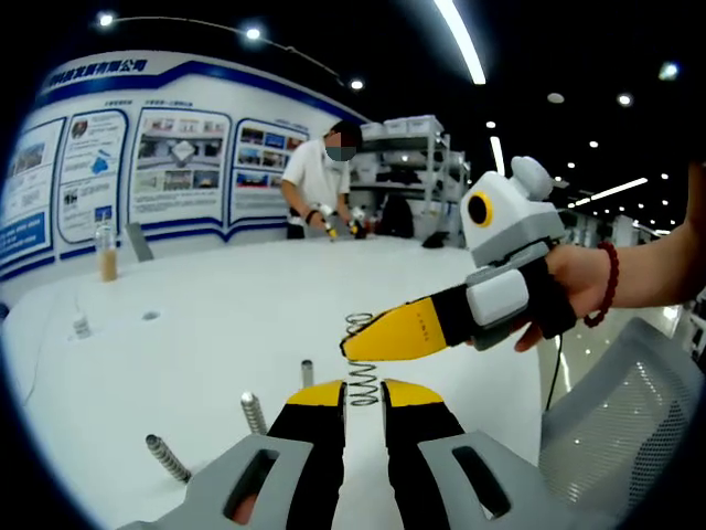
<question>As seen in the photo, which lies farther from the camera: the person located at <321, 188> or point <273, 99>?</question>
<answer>point <273, 99></answer>
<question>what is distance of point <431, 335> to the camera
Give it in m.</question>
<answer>0.1</answer>
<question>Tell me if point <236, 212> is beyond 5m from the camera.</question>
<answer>no</answer>
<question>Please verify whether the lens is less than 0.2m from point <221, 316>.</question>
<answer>no</answer>
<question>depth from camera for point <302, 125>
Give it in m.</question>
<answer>2.4</answer>
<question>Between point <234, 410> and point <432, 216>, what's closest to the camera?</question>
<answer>point <234, 410></answer>
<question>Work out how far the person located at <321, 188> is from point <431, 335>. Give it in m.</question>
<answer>1.5</answer>
